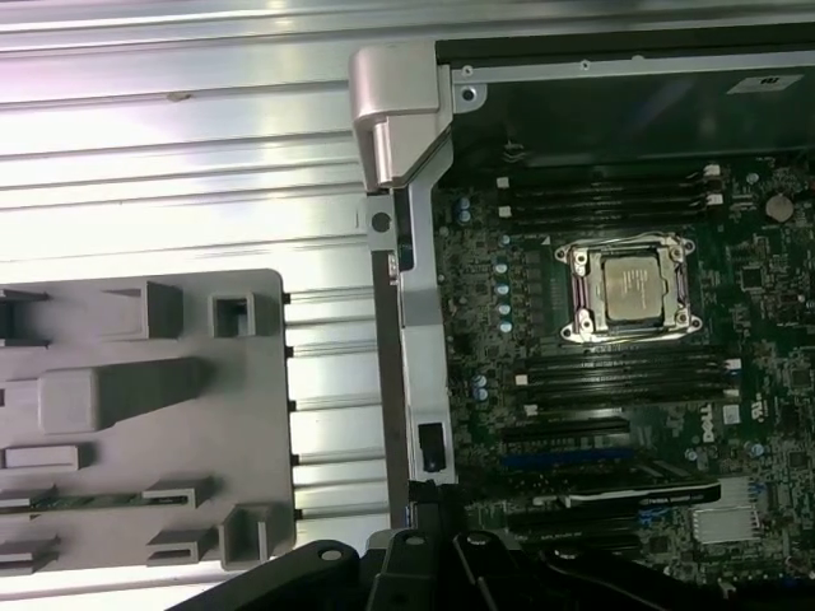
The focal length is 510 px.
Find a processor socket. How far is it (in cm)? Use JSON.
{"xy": [629, 280], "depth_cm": 35.3}
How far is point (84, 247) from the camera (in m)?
0.372
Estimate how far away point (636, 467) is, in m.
0.315
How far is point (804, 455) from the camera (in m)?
0.358
